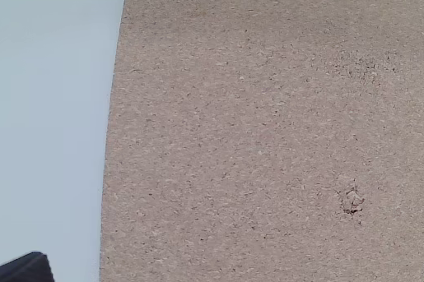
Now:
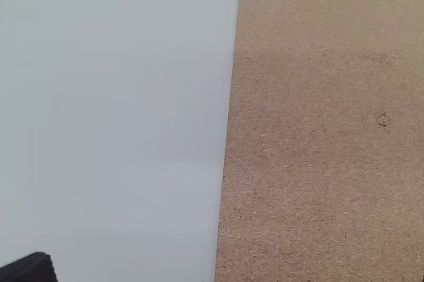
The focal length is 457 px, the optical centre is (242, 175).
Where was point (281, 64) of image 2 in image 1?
[191, 83]
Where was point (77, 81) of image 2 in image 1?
out of view
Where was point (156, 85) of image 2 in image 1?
[2, 126]
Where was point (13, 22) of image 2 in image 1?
out of view
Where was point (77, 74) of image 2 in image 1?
out of view
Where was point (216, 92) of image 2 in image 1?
[86, 141]
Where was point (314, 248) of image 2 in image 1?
out of view
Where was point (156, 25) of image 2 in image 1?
[10, 4]
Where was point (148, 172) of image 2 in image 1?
out of view
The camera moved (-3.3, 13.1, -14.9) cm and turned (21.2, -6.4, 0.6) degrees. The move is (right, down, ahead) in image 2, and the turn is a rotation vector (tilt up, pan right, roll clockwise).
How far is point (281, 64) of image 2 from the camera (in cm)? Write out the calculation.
Match in image 1: (191, 83)
Lens distortion: small
Corrected for the turn = (191, 83) rotated by (-21.2, 6.4, -0.6) degrees = (243, 255)
Disparity in y = 255 - 64 = 191 px
Pixels from centre = 255 - 175 = 80 px
Depth = (focal length * move down - pixels from centre * move ahead) / disparity = (457 * 13.1 - 80 * (-14.9)) / 191 = (5986.7 - (-1192)) / 191 = 7178.7 / 191 = 37.6 cm
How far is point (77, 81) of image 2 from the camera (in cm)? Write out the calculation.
Match in image 1: out of view, so can't triangulate
Depth by eye ≈ 38.0 cm
